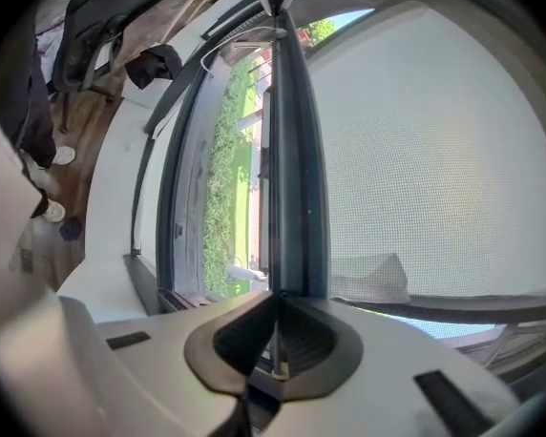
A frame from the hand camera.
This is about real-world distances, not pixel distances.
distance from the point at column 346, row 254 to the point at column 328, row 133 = 310 millimetres.
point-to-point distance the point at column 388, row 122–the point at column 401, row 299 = 342 millimetres.
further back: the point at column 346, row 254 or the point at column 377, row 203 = The point at column 346, row 254.
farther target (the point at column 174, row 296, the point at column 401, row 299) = The point at column 174, row 296.
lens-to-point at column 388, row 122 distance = 222 millimetres.
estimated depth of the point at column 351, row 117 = 285 millimetres.
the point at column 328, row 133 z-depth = 336 millimetres.
